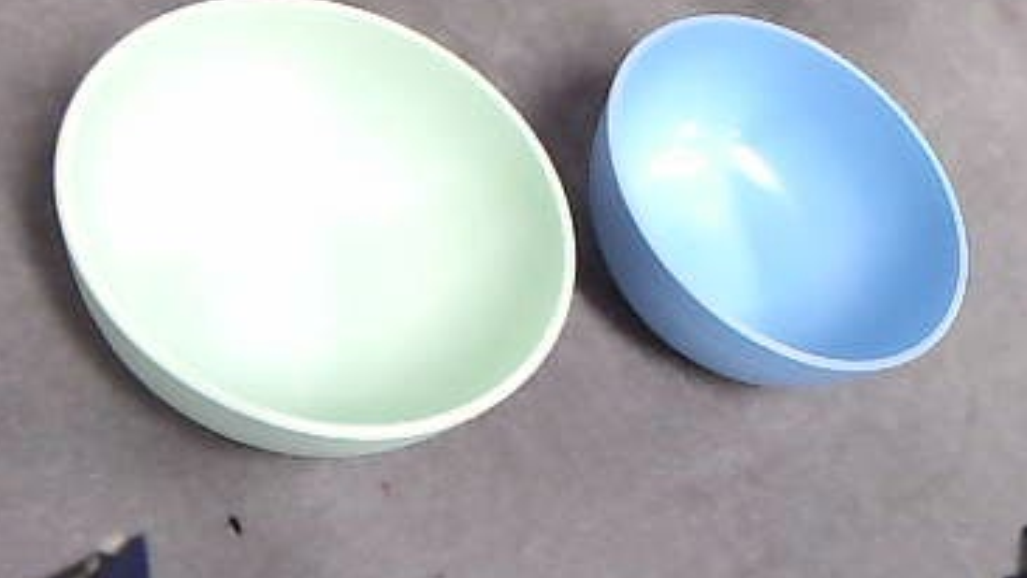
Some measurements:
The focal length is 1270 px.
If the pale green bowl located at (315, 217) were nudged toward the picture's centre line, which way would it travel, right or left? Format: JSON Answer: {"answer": "right"}
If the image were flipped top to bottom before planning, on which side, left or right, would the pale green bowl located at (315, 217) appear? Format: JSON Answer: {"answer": "left"}
